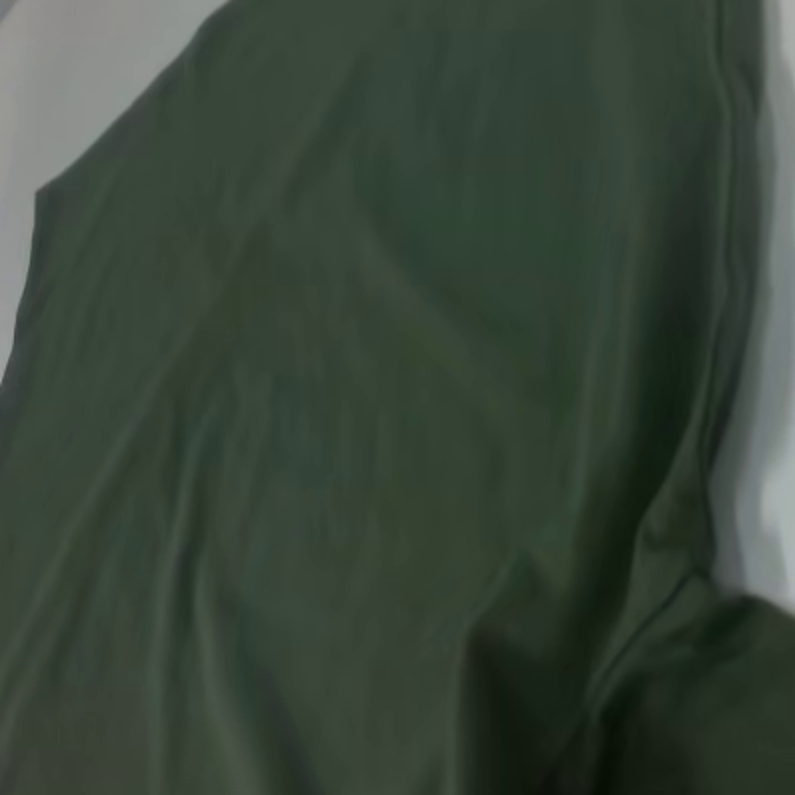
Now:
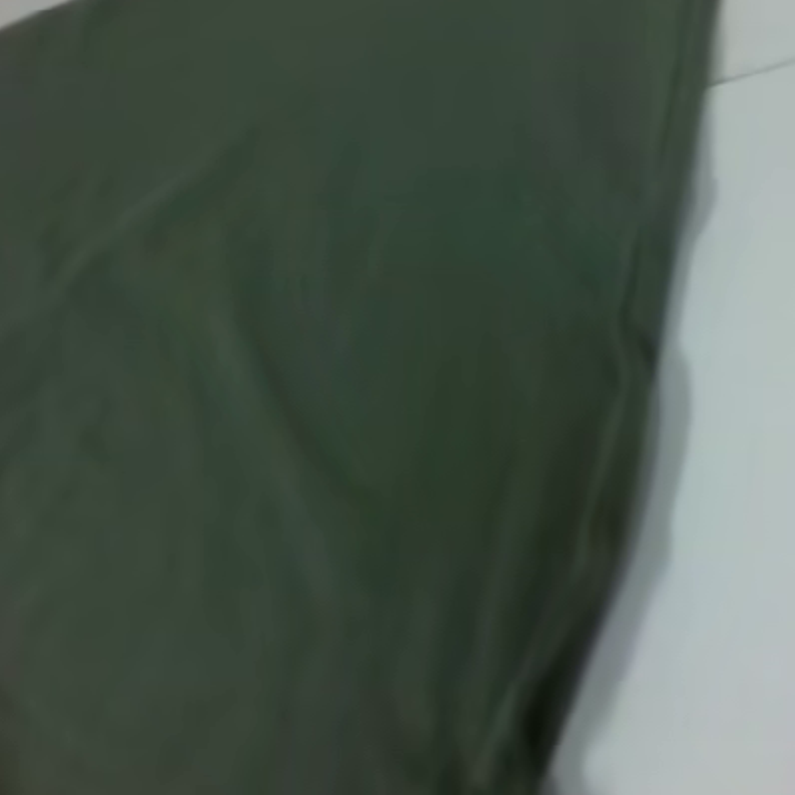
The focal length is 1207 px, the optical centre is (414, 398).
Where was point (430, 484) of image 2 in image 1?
[574, 284]
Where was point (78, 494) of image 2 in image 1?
[281, 431]
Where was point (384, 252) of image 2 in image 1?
[487, 113]
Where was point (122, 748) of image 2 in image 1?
[365, 618]
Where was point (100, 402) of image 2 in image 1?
[282, 350]
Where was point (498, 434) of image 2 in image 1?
[625, 213]
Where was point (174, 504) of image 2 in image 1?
[360, 403]
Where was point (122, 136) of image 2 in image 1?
[250, 132]
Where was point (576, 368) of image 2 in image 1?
[683, 122]
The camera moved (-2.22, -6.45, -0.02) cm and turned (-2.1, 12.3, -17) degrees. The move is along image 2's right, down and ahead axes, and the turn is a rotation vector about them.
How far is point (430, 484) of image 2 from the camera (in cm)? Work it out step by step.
Match in image 1: (574, 284)
Lens distortion: small
Without the rotation = (574, 284) rotated by (2.1, -12.3, 17) degrees = (350, 254)
Shift in y = 254 - 484 = -230 px
Pixels from centre = 254 - 398 = -144 px
Depth = (focal length * move down - pixels from centre * move ahead) / shift = (1207 * (-6.45) - (-144) * (-0.02)) / (-230) = (-7785.15 - 2.88) / (-230) = -7788.03 / (-230) = 33.9 cm
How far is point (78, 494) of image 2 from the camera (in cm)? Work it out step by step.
Match in image 1: (281, 431)
Lens distortion: small
Without the rotation = (281, 431) rotated by (2.1, -12.3, 17) degrees = (15, 306)
Shift in y = 306 - 494 = -188 px
Pixels from centre = 306 - 398 = -92 px
Depth = (focal length * move down - pixels from centre * move ahead) / shift = (1207 * (-6.45) - (-92) * (-0.02)) / (-188) = (-7785.15 - 1.84) / (-188) = -7786.99 / (-188) = 41.4 cm
